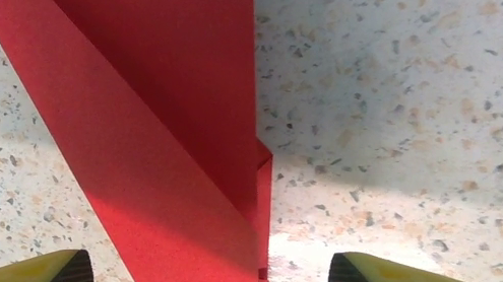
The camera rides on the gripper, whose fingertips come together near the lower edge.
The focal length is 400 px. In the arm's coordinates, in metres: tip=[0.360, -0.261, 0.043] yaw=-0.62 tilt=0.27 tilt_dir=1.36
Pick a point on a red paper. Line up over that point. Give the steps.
Red paper: pixel (128, 44)
Spot straight below the gripper: (221, 213)
Error right in the image ≈ -0.025 m
Error up in the image ≈ 0.052 m
Image right, in the arm's axes = (cos(yaw), sin(yaw)) = (cos(-0.62), sin(-0.62)) = (0.814, -0.581)
Image up, in the arm's axes = (-sin(yaw), cos(yaw)) = (0.581, 0.814)
Move = error right · image right + error up · image up = -0.025 · (0.814, -0.581) + 0.052 · (0.581, 0.814) = (0.010, 0.057) m
Target = tip + move = (0.360, -0.261) + (0.010, 0.057) = (0.370, -0.204) m
Distance to move = √(0.010² + 0.057²) = 0.058 m
Lined up already (within 0.02 m)? 0.058 ≥ 0.02, so no
